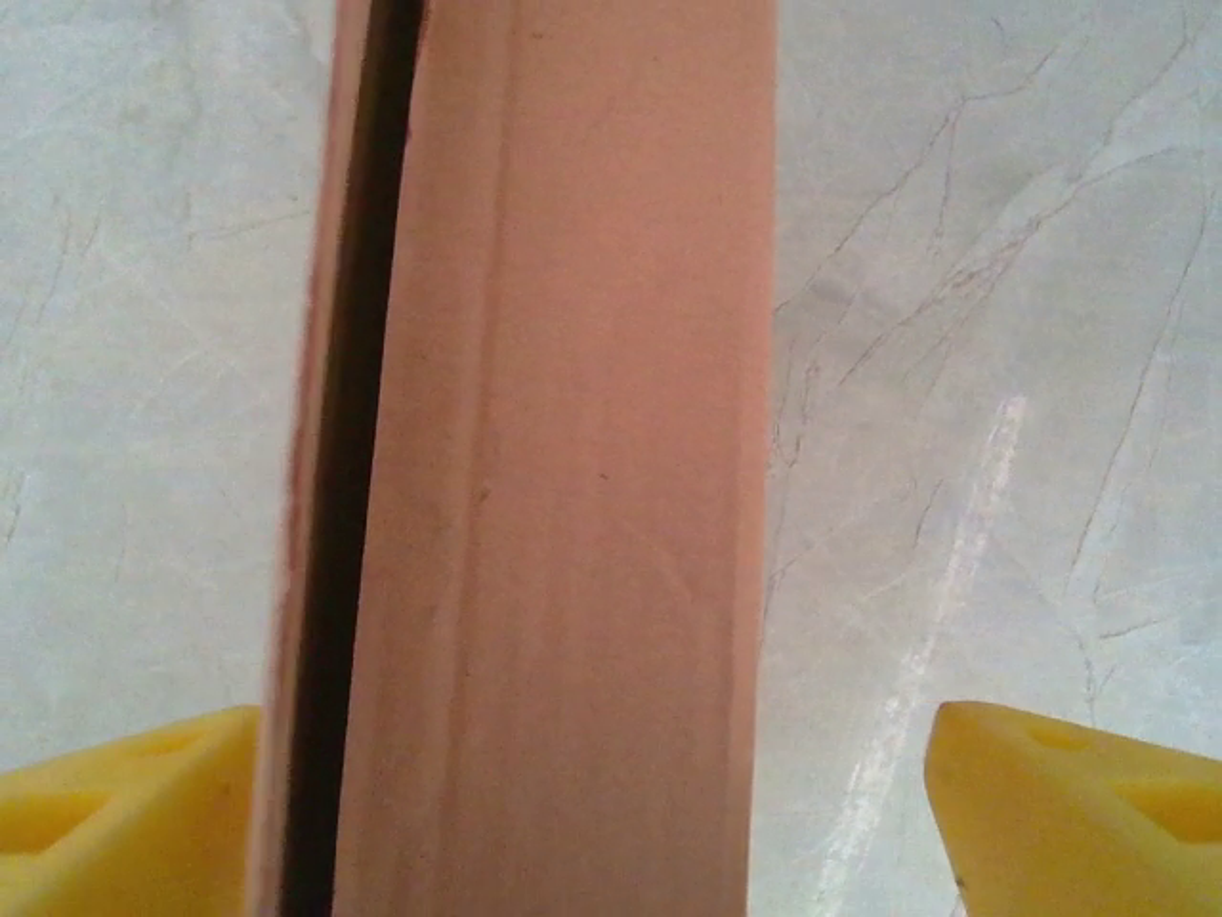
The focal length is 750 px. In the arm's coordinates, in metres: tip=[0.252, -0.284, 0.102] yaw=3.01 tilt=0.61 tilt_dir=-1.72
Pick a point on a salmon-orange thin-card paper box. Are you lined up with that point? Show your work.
Salmon-orange thin-card paper box: at (554, 705)
Spot straight below the gripper: (606, 744)
Offset right in the picture: about -0.005 m
Offset up in the picture: about 0.008 m
Picture right, in the arm's axes = (cos(yaw), sin(yaw)) = (cos(3.01), sin(3.01)) = (-0.991, 0.131)
Picture up, in the arm's axes = (-sin(yaw), cos(yaw)) = (-0.131, -0.991)
Move = offset right * picture right + offset up * picture up = -0.005 * (-0.991, 0.131) + 0.008 * (-0.131, -0.991) = (0.004, -0.009) m
Target = tip + move = (0.252, -0.284) + (0.004, -0.009) = (0.256, -0.293) m
Length of the move = sqrt(0.004^2 + (-0.009)^2) = 0.010 m
Lined up (within 0.02 m)? 0.010 < 0.02, so yes
